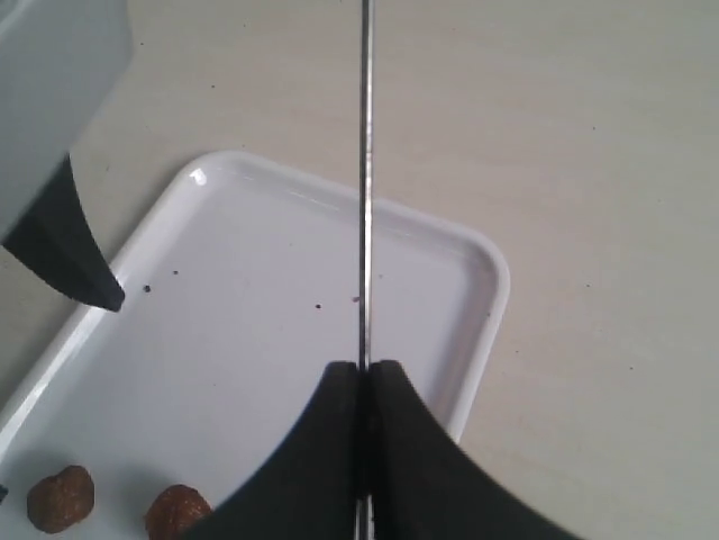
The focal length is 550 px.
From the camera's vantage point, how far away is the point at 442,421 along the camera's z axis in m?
0.246

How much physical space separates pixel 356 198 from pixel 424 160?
0.050 m

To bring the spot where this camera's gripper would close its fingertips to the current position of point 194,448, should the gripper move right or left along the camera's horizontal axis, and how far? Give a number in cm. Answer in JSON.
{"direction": "left", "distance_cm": 7.4}

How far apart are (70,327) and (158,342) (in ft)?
0.142

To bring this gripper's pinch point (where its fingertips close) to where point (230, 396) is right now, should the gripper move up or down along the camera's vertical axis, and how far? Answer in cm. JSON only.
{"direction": "down", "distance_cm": 3.5}

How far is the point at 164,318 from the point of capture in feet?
0.922

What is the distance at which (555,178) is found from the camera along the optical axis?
1.021ft

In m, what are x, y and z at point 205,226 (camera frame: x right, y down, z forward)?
(-0.084, -0.012, 0.307)

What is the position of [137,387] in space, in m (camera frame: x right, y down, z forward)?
(-0.104, 0.066, 0.264)

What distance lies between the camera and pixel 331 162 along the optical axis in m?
0.326

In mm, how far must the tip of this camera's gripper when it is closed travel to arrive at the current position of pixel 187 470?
159

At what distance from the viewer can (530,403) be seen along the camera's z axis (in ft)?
0.827

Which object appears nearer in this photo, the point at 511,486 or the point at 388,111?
the point at 511,486

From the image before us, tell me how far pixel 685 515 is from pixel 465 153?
0.666ft

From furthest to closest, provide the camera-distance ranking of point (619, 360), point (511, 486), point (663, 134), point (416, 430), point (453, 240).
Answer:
point (663, 134), point (453, 240), point (619, 360), point (511, 486), point (416, 430)

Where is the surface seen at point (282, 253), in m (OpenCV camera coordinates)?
(-0.040, 0.003, 0.296)

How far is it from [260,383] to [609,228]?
0.196 metres

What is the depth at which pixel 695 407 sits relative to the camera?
24.7 centimetres

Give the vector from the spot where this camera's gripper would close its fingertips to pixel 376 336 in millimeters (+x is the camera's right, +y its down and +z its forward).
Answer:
(8, 10, 151)

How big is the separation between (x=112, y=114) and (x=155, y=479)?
22.6cm

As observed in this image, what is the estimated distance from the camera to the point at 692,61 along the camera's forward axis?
348 mm

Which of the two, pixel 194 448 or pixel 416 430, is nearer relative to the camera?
pixel 416 430

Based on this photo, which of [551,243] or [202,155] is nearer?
[551,243]

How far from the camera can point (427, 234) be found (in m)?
0.294

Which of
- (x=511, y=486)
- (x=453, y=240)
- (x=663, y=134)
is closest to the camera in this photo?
(x=511, y=486)

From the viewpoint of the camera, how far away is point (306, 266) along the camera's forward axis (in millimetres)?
292

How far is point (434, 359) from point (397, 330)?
0.074 ft
